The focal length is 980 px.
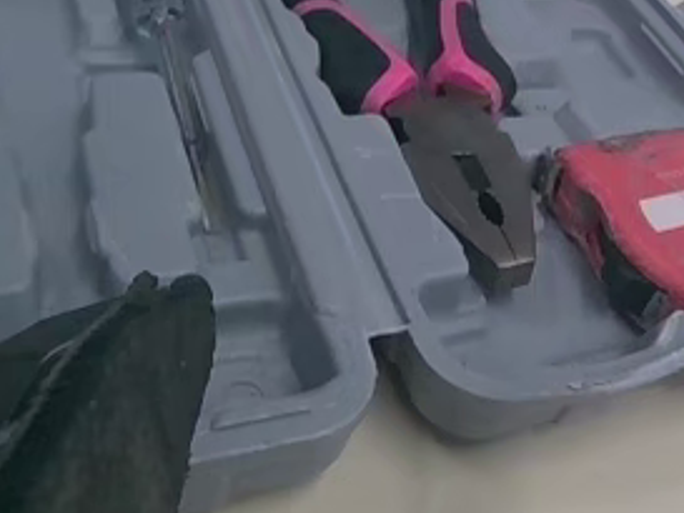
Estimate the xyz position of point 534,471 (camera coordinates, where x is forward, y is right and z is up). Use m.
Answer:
(0.185, 0.036, -0.041)

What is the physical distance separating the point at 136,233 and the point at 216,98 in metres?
0.044

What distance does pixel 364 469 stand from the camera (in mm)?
180

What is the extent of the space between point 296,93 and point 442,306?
2.49 inches

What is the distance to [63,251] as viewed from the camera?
0.622 ft

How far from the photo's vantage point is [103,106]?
0.211 m

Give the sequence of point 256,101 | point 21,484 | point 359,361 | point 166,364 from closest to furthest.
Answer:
point 21,484 < point 166,364 < point 359,361 < point 256,101

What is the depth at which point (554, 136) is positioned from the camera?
0.238m

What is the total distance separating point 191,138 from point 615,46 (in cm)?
13.2

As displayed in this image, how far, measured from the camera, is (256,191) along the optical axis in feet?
0.671

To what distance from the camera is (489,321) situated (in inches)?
7.81

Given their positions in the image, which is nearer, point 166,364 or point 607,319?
point 166,364

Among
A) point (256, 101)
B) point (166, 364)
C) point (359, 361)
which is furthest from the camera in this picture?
point (256, 101)

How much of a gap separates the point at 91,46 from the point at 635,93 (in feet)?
0.459

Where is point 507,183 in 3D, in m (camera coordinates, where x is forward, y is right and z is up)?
(0.215, 0.037, 0.016)

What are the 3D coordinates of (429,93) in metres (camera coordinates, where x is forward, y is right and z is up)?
(0.239, 0.021, 0.040)

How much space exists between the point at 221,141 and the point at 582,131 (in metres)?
0.088

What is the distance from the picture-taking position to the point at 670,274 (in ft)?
0.644

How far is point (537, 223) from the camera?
21.9 centimetres

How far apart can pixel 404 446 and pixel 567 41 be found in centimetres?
14.5

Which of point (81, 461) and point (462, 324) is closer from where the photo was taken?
point (81, 461)

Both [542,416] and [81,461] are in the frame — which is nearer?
[81,461]

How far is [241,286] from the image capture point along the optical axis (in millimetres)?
189
